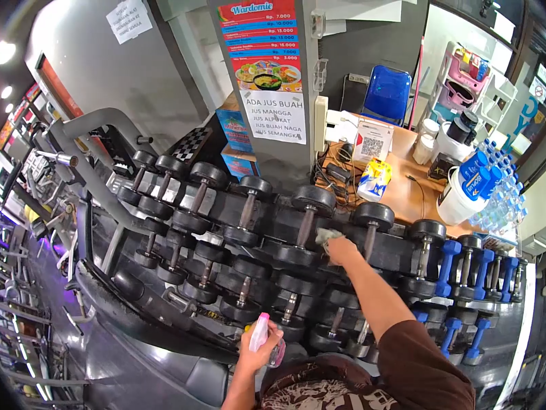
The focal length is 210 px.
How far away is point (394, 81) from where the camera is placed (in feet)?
4.407

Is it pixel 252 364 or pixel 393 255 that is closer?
pixel 252 364

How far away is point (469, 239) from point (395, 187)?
0.403 m

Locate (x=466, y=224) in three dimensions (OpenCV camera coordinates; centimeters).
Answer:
(90.2, 8.8, 67.0)

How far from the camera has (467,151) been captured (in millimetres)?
632

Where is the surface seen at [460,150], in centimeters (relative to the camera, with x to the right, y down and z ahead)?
(83.4, -24.8, 63.6)

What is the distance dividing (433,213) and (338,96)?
1.736 metres

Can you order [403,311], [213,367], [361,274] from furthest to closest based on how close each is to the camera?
[213,367], [361,274], [403,311]

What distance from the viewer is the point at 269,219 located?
2.595 ft

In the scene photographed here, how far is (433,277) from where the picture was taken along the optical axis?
563 millimetres

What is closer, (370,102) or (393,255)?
(393,255)

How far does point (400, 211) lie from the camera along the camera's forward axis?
0.750 m

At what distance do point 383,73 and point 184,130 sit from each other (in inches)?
65.72

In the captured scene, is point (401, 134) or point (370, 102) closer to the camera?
point (401, 134)

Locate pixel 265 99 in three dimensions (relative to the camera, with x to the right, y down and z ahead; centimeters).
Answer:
(-2.7, -33.9, 62.1)

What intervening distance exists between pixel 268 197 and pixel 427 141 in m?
0.835

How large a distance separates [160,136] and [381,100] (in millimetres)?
1868

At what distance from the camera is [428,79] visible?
248.5cm

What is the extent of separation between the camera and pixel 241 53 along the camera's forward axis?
482mm

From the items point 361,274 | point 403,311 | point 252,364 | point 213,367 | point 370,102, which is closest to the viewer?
point 403,311

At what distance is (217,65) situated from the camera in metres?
0.868

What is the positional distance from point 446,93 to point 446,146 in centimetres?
111.6

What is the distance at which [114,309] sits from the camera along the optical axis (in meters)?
0.228
